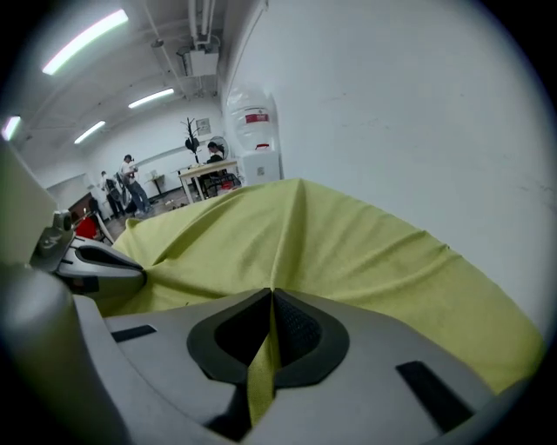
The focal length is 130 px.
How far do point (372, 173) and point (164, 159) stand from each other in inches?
209.95

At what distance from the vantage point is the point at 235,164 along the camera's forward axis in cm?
163.7

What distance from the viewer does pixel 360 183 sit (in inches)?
16.65

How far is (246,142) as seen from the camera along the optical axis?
868 mm

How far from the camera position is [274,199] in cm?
29.3

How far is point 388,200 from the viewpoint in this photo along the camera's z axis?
341mm

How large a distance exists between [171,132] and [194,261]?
518.8 centimetres

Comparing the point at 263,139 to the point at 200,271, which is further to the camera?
the point at 263,139

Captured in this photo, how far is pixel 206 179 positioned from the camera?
2913 mm

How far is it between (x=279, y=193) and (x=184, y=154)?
495.5cm

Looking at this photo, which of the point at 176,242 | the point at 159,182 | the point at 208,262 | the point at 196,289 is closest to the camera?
the point at 196,289

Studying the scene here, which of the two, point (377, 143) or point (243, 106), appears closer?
point (377, 143)

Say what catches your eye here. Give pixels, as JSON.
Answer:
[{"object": "water dispenser", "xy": [255, 143]}]

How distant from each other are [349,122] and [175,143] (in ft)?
16.62

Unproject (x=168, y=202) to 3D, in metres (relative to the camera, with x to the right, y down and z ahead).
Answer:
(-3.196, -0.609, 3.148)

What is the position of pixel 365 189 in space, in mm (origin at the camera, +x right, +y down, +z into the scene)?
(313, -121, 410)

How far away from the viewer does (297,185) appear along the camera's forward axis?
1.128 feet

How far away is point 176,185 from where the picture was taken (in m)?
3.83
